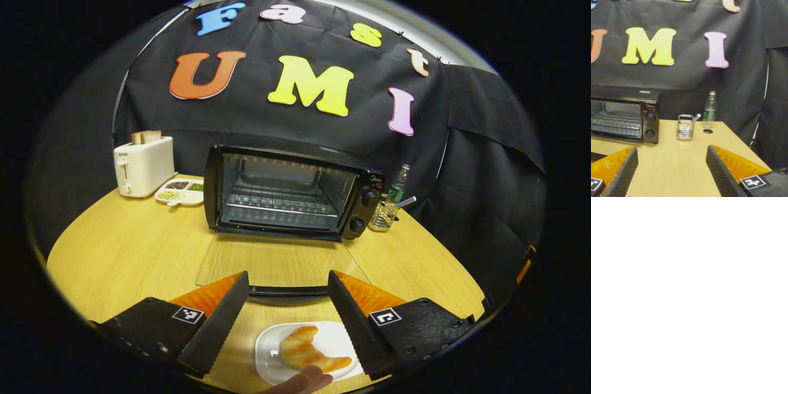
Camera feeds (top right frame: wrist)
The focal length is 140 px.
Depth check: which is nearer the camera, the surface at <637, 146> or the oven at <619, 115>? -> the surface at <637, 146>
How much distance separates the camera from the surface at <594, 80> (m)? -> 0.806 m
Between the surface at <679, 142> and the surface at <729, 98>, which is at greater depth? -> the surface at <729, 98>
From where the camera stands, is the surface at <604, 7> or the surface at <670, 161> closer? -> the surface at <670, 161>
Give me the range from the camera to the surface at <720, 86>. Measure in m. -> 0.983 m
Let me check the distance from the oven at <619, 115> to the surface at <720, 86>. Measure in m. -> 0.706 m
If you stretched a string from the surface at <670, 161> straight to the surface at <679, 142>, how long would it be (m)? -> 0.156 m
